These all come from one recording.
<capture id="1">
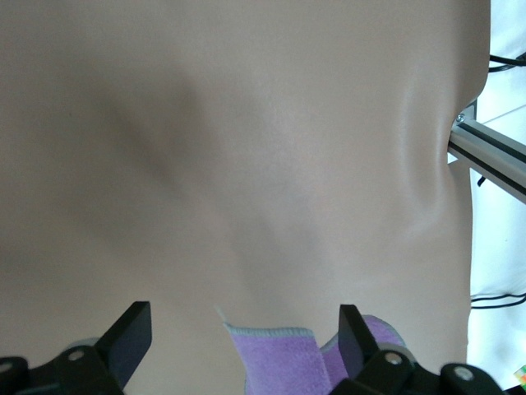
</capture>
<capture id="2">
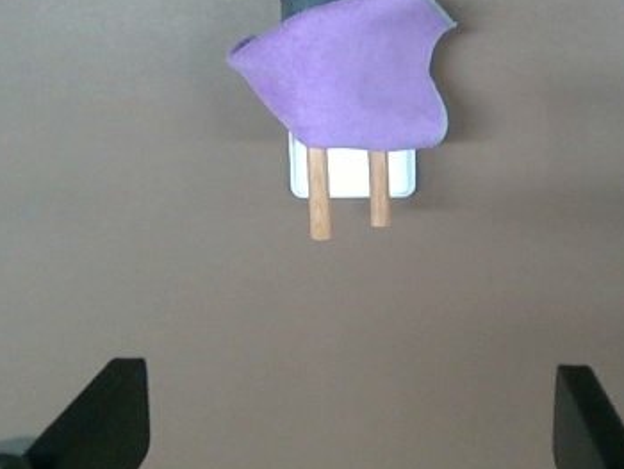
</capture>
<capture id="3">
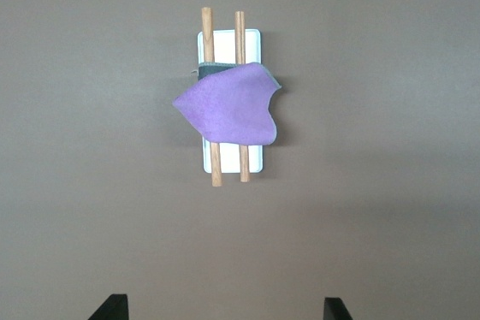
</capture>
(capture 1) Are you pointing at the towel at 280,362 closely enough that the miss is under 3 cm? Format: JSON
{"answer": false}
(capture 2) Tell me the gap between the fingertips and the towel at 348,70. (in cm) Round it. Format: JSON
{"answer_cm": 30}
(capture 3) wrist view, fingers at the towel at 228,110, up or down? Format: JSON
{"answer": "up"}
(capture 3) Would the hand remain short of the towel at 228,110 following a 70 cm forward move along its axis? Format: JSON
{"answer": false}
